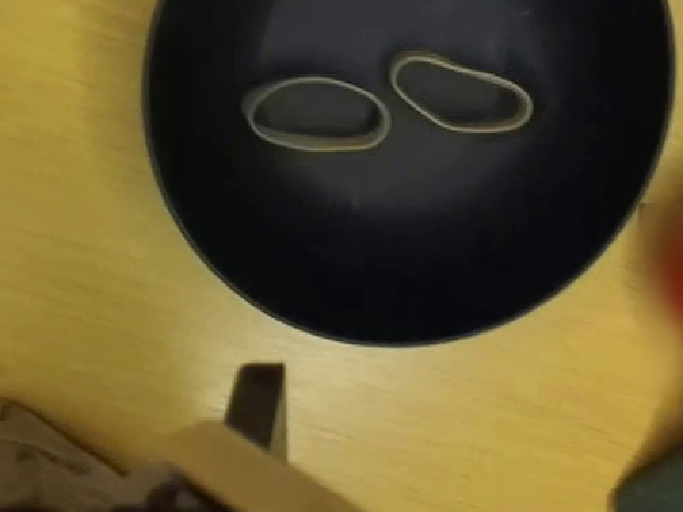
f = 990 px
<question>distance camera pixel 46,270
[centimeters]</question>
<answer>approximately 39.0 centimeters</answer>
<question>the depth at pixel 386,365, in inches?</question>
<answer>approximately 16.7 inches</answer>
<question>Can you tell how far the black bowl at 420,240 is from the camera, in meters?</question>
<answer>approximately 0.382 meters</answer>
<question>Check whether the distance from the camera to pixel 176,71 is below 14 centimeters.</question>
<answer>no</answer>
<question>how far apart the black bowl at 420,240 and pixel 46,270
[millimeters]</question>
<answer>approximately 146 millimeters</answer>
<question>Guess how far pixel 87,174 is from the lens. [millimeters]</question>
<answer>approximately 378 millimeters</answer>
